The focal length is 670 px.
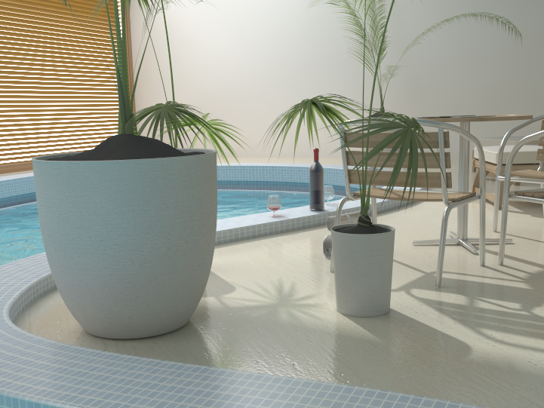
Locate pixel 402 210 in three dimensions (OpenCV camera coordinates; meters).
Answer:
(1.00, 0.05, 5.13)

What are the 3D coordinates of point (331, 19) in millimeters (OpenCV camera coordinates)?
(929, -2871, 10570)

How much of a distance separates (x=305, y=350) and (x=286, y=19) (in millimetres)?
9332

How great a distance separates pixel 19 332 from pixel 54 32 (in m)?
9.51

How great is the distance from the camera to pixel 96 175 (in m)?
2.13

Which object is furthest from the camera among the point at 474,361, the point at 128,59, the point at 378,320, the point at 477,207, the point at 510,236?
the point at 128,59

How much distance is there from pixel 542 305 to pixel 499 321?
1.00ft

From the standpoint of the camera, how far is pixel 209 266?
2449mm

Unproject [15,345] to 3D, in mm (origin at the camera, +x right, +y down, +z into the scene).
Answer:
(-811, 446, 2087)

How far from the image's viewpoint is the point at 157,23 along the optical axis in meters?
11.9

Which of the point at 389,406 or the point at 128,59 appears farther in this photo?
the point at 128,59

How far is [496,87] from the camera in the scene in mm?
9703

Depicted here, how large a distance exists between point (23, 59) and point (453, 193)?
856 centimetres

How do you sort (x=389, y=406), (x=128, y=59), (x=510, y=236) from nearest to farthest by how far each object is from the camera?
(x=389, y=406), (x=510, y=236), (x=128, y=59)

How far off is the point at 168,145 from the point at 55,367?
875mm

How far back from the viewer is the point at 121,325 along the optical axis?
229 cm

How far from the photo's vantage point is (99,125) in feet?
38.6

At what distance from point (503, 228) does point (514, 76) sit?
6.99 metres

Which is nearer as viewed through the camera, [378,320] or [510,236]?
[378,320]

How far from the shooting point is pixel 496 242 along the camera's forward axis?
12.7ft

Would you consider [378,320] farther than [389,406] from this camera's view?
Yes

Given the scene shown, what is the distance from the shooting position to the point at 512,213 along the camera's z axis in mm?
4888

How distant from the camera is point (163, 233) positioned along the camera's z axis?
87.0 inches
